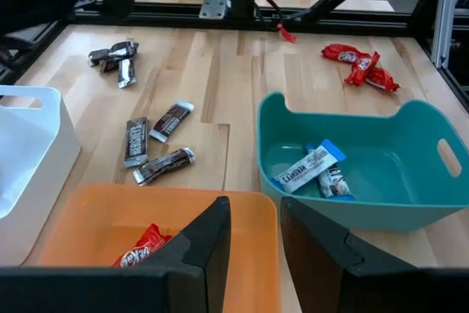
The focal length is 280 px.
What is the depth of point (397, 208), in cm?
23.4
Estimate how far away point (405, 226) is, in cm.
28.0
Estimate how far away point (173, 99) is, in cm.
43.6
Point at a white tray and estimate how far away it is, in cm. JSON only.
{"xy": [24, 136], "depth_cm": 36.8}
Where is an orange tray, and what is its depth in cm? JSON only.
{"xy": [111, 211], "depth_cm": 28.5}
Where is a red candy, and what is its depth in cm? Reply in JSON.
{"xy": [364, 64], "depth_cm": 45.7}
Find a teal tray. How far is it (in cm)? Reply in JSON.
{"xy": [408, 192], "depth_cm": 32.7}
